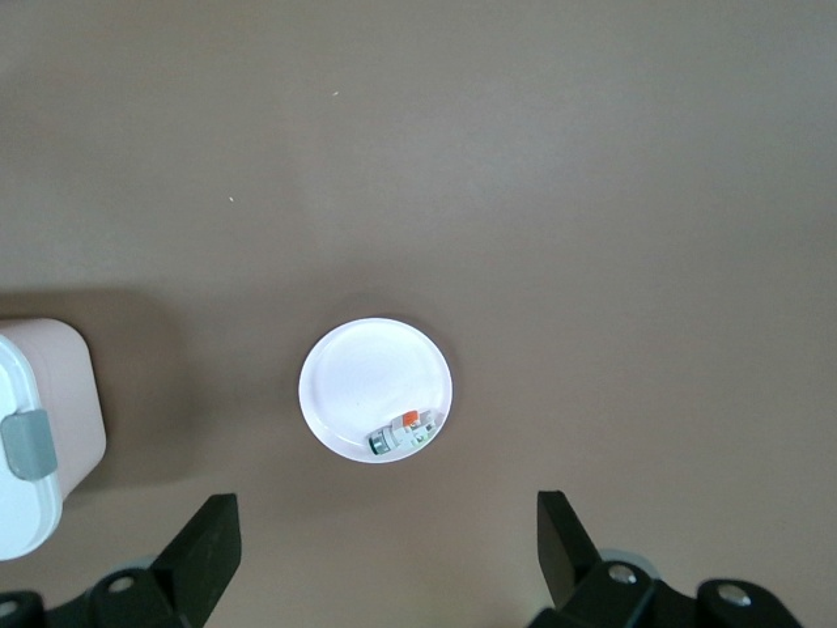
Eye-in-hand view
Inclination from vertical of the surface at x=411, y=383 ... 88 degrees
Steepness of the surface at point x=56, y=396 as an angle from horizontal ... 78 degrees
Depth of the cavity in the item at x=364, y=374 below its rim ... 1.3 cm
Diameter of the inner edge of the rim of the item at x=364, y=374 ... 16.9 cm
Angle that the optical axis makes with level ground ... 79 degrees
